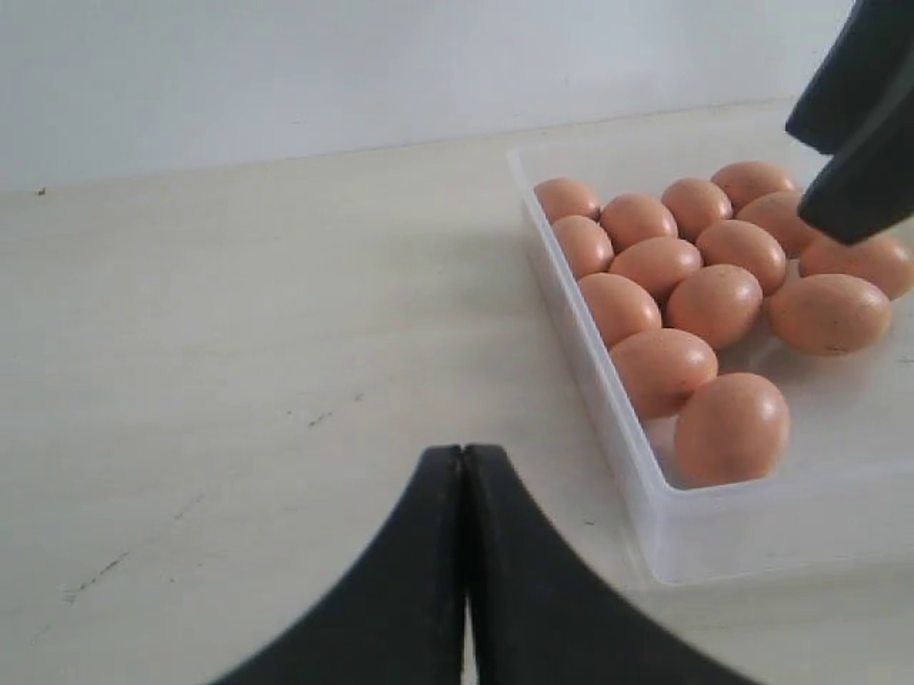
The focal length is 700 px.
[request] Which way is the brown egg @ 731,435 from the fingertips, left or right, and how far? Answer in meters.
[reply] 0.112 meters right or so.
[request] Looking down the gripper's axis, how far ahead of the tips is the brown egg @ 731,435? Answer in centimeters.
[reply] Something like 15.2 centimeters.
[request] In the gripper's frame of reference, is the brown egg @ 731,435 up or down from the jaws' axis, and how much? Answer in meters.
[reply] Move 0.077 meters down.
